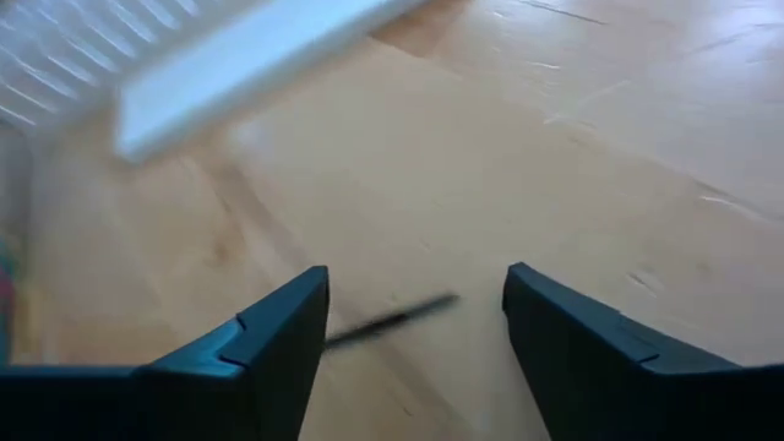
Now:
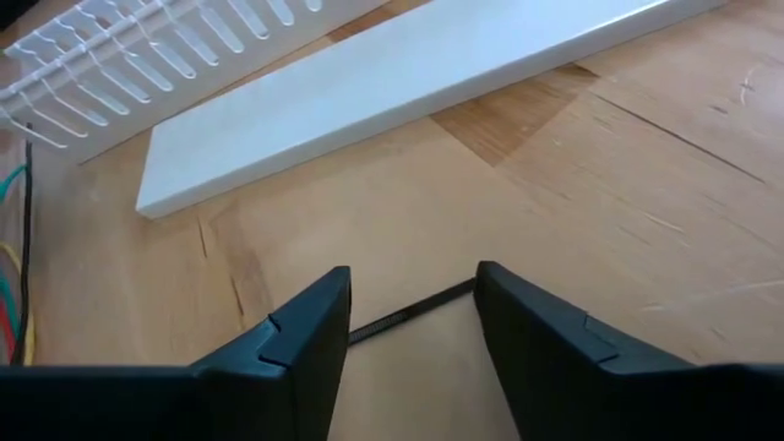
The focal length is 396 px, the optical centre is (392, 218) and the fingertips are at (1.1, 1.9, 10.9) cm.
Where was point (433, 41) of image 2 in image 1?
out of view
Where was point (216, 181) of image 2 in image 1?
[192, 108]
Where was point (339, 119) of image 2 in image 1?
[295, 43]
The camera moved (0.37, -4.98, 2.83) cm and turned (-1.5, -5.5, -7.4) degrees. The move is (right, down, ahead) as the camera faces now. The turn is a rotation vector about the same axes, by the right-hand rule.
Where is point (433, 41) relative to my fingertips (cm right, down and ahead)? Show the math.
Match in image 1: out of view, so can't triangulate
Depth ≈ 15.4 cm
Right of the camera = (x − centre x) × depth ÷ focal length = (433 − 392) × 15.4 ÷ 396 = 1.6 cm
Down from the camera = (y − centre y) × depth ÷ focal length = (41 − 218) × 15.4 ÷ 396 = -6.9 cm
Offset = (right, down, depth) − fingertips = (1.6, -6.9, 15.4) − (1.1, 1.9, 10.9) = (0.5, -8.8, 4.5) cm
Between the fingers? no
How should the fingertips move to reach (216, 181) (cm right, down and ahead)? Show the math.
Match in image 1: (192, 108)
Lens distortion: small
Corrected for the turn = (192, 108) rotated by (1.5, 5.5, 7.4) degrees = (252, 80)
Parallax in y = 80 − 181 = -101 px
Pixels from centre = 80 − 218 = -138 px
Depth = (focal length × move down − pixels from centre × move ahead) ÷ parallax = (396 × (-4.98) − (-138) × 2.83) ÷ (-101) = (-1972.08 − (-390.54)) ÷ (-101) = -1581.54 ÷ (-101) = 15.7 cm
Right of the camera = (x − centre x) × depth ÷ focal length = (216 − 392) × 15.7 ÷ 396 = -7.0 cm
Down from the camera = (y − centre y) × depth ÷ focal length = (181 − 218) × 15.7 ÷ 396 = -1.5 cm
Offset = (right, down, depth) − fingertips = (-7.0, -1.5, 15.7) − (1.1, 1.9, 10.9) = (-8.1, -3.4, 4.8) cm
Between the fingers? no
